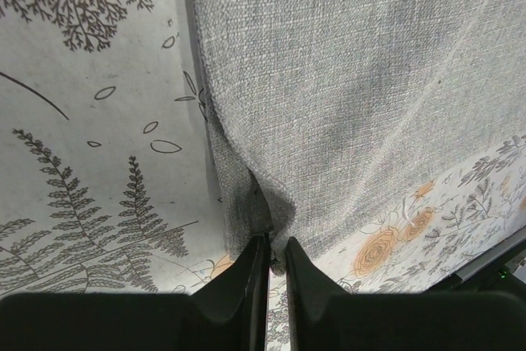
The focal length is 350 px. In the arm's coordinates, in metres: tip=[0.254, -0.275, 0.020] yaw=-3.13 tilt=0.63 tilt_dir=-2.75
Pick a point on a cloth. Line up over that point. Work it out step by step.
Cloth: pixel (367, 90)
Spot straight below the gripper: (275, 239)
Error right in the picture: about 0.047 m
Error up in the picture: about 0.055 m
Picture right, in the arm's axes = (cos(yaw), sin(yaw)) = (cos(-3.13), sin(-3.13)) = (-1.000, -0.012)
Picture up, in the arm's axes = (-sin(yaw), cos(yaw)) = (0.012, -1.000)
Move = error right * picture right + error up * picture up = 0.047 * (-1.000, -0.012) + 0.055 * (0.012, -1.000) = (-0.046, -0.056) m
New position = tip + move = (0.254, -0.275) + (-0.046, -0.056) = (0.208, -0.331) m
Length of the move = sqrt((-0.046)^2 + (-0.056)^2) = 0.072 m
Lined up before moving (within 0.02 m)? 0.072 >= 0.02, so no
